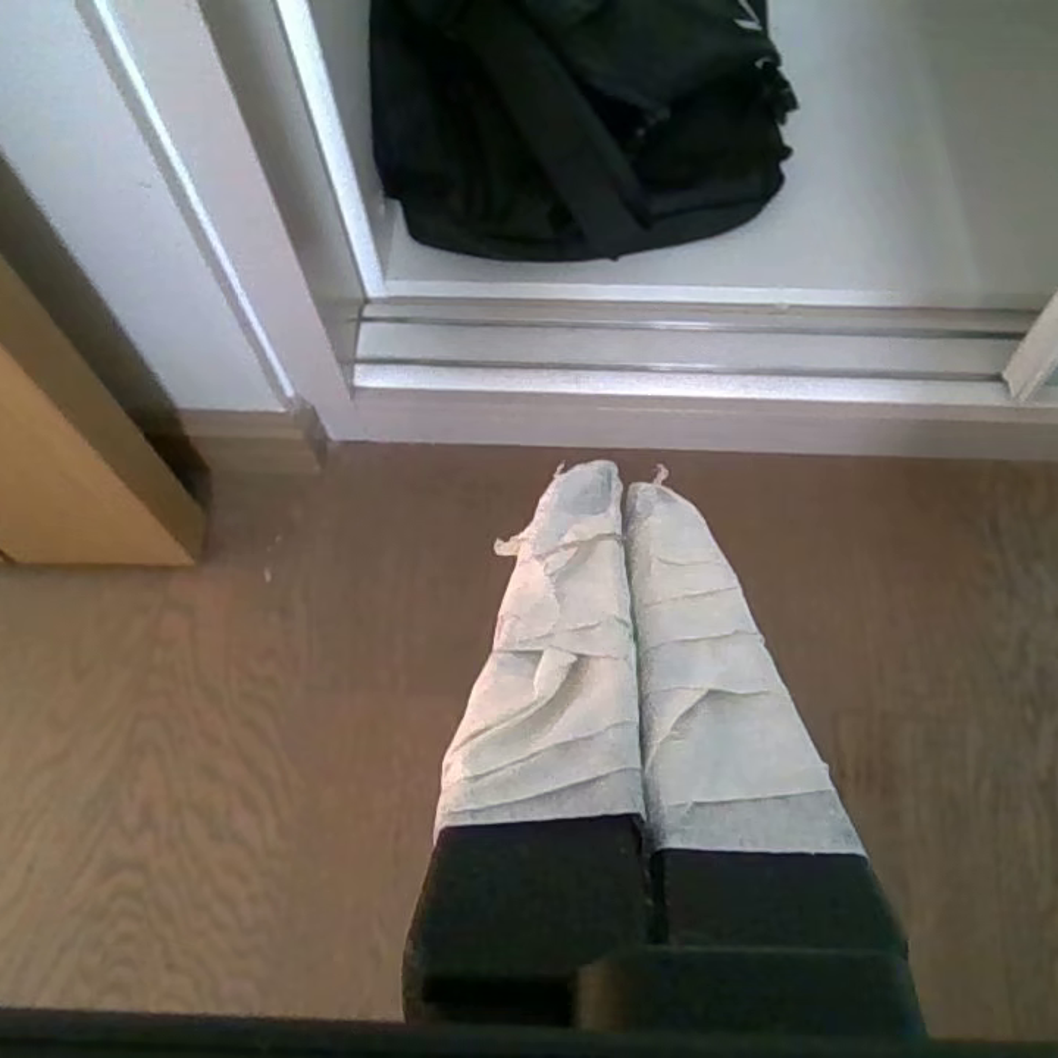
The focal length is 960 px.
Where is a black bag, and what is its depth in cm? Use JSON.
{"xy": [575, 115], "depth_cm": 70.2}
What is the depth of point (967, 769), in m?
0.698
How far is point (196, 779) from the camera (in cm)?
71.5
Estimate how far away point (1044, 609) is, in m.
0.748
